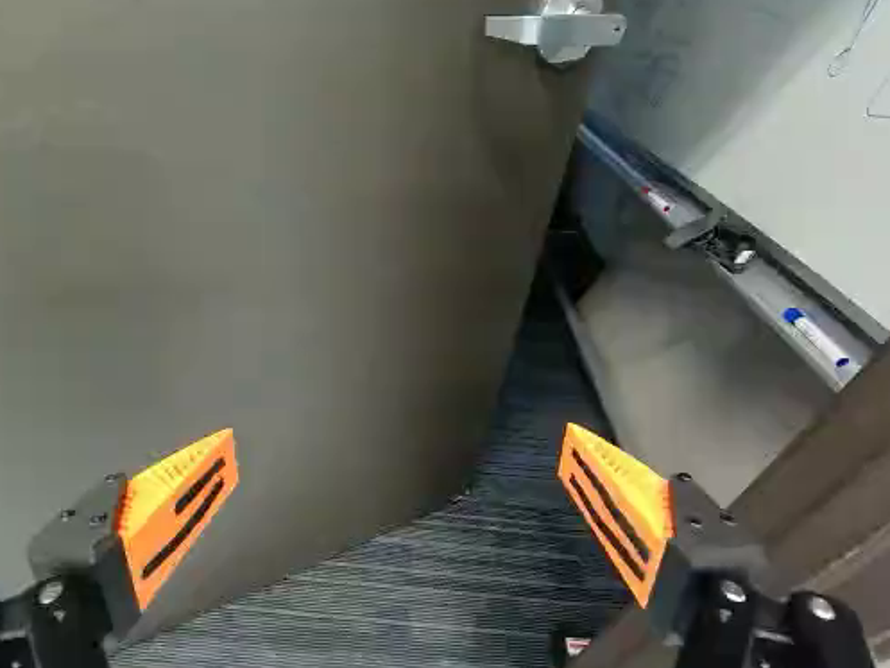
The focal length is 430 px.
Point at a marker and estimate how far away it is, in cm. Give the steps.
Pixel: (792, 314)
Edges: (787, 308), (845, 364)
Span in pixels = √((845 - 787)² + (364 - 308)²) = 81 px
Physical span ≈ 11.3 cm
Depth = focal length × physical span / span in pixels = 430 × 11.3 / 81 = 60.0 cm
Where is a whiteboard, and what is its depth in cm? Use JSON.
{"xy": [779, 70], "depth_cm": 71.7}
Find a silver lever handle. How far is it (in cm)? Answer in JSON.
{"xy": [568, 25], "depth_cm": 42.2}
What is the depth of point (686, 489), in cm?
12.9
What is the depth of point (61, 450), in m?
0.507
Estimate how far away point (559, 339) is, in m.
1.647
